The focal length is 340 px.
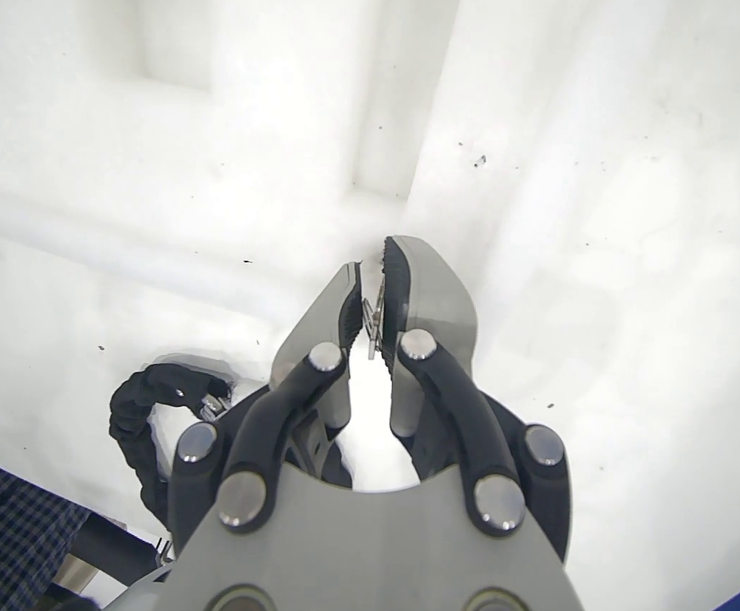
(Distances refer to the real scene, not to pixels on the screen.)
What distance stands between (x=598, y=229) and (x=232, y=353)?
0.701 feet

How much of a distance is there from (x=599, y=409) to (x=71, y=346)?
0.358 meters

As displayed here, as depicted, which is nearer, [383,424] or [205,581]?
[205,581]

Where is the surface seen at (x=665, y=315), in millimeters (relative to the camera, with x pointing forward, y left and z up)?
(152, -136, -6)

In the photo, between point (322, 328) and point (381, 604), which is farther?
point (322, 328)

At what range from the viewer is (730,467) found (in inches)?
7.52

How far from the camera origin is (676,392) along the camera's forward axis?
17.2 cm

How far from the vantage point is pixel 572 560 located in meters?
0.273

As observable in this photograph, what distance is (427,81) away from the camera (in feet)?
0.411

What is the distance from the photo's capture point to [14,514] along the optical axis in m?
0.655

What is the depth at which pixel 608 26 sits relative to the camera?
0.099 metres

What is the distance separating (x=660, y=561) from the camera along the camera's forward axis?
0.252 m

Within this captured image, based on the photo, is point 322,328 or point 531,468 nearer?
point 531,468

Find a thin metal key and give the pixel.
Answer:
(372,326)

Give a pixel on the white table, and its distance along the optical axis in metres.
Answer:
(616, 185), 0.127 metres

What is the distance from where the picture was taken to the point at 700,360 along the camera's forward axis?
0.160 meters

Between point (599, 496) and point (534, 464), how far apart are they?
21.7 cm

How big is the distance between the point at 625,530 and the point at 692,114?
0.270 m

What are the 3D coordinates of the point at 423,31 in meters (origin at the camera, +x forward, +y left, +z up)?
(0.116, -0.019, 0.102)
